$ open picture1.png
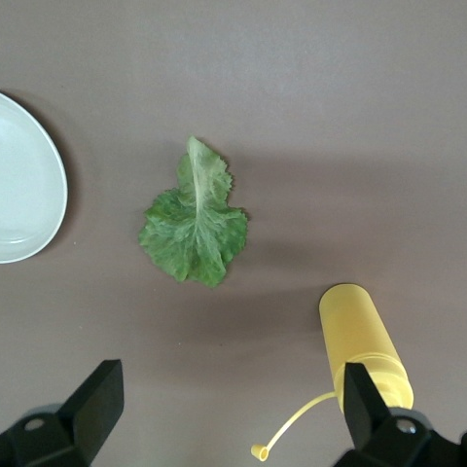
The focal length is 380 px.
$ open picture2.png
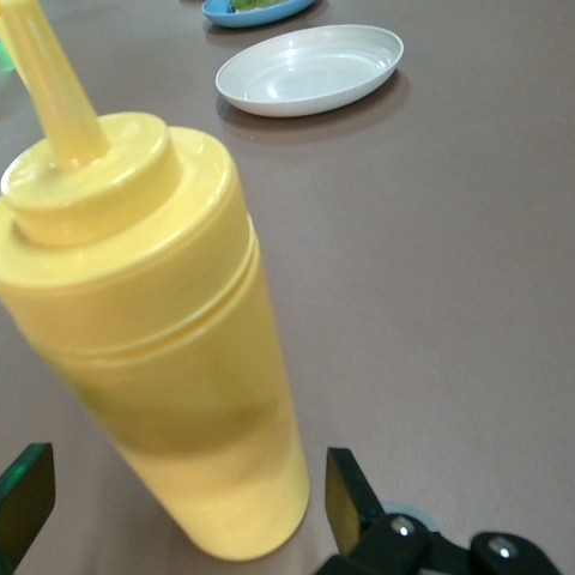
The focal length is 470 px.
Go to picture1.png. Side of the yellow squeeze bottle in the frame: right.
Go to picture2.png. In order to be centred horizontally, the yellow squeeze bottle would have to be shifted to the right.
